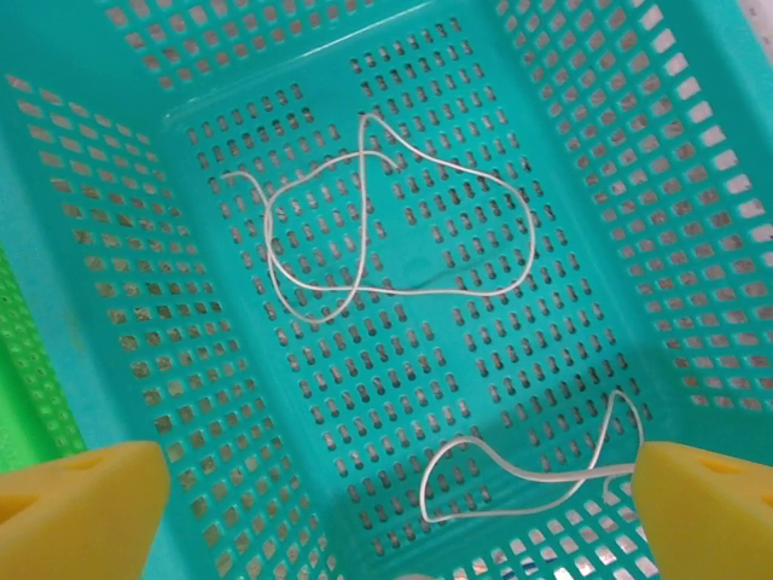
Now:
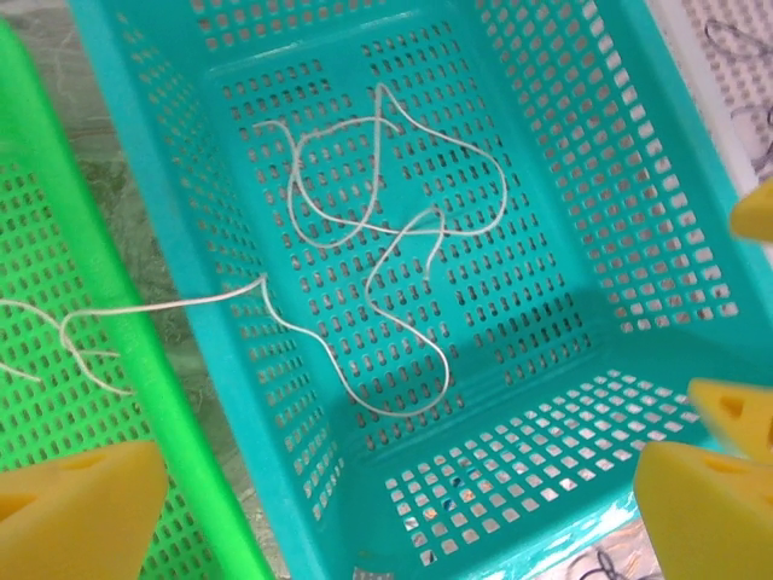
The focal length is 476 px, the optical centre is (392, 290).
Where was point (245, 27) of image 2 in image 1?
[202, 58]
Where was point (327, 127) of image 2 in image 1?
[312, 167]
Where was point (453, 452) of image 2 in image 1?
[476, 565]
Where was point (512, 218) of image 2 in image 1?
[546, 262]
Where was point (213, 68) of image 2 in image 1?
[173, 109]
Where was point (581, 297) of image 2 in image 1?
[638, 358]
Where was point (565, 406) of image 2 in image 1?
[617, 508]
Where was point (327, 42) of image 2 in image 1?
[308, 62]
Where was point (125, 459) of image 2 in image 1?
on the gripper
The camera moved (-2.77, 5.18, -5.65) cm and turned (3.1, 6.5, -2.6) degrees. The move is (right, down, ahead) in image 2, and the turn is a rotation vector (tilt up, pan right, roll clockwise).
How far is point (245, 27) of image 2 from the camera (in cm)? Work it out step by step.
Match in image 1: (202, 58)
Lens distortion: small
With the camera's turn undone = (202, 58) rotated by (-3.1, -6.5, 2.6) degrees = (153, 68)
Disparity in x = 153 - 245 = -92 px
Pixels from centre = 153 - 392 = -239 px
Depth = (focal length * move right - pixels from centre * move ahead) / disparity = (476 * (-2.77) - (-239) * (-5.65)) / (-92) = (-1318.52 - 1350.35) / (-92) = -2668.87 / (-92) = 29.0 cm
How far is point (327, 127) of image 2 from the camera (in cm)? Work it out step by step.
Match in image 1: (312, 167)
Lens distortion: small
With the camera's turn undone = (312, 167) rotated by (-3.1, -6.5, 2.6) degrees = (262, 187)
Disparity in x = 262 - 327 = -65 px
Pixels from centre = 262 - 392 = -130 px
Depth = (focal length * move right - pixels from centre * move ahead) / disparity = (476 * (-2.77) - (-130) * (-5.65)) / (-65) = (-1318.52 - 734.5) / (-65) = -2053.02 / (-65) = 31.6 cm
